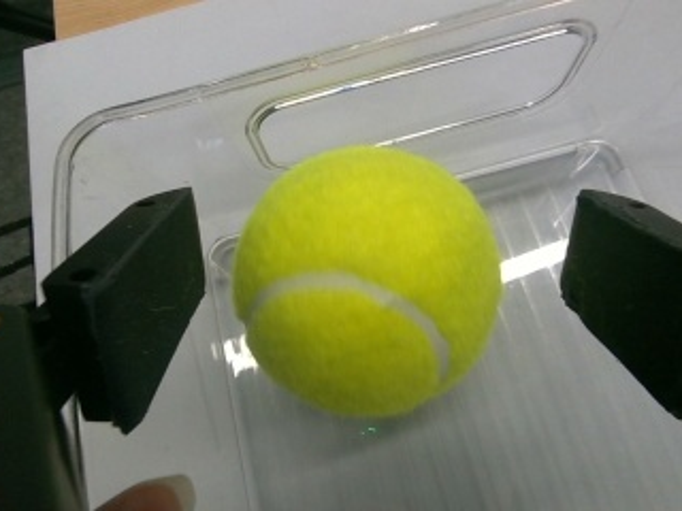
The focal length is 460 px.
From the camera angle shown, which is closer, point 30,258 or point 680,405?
point 680,405

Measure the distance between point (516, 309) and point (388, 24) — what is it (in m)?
0.127

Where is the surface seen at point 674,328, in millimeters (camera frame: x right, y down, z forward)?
(54, 12, 73)

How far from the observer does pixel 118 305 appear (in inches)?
2.82

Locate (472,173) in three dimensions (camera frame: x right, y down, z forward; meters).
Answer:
(0.047, -0.029, 0.163)

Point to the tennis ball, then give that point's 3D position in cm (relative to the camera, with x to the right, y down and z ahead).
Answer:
[367, 279], at (0.5, 0.5, 8.8)

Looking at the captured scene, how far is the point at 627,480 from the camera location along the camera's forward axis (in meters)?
0.128

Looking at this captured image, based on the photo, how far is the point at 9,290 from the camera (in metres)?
0.940

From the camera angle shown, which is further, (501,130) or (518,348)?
(501,130)

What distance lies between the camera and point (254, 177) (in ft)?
0.561

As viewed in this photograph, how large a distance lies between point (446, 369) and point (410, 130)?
10.0 centimetres

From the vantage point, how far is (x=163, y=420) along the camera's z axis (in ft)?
0.490

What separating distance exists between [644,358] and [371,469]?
8.5 centimetres

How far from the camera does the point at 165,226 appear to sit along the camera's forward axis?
8.7 centimetres

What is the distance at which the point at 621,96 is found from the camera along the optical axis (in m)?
0.167

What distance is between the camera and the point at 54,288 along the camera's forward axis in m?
0.068

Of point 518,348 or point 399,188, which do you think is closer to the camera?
point 399,188

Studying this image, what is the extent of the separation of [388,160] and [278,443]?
0.094 meters
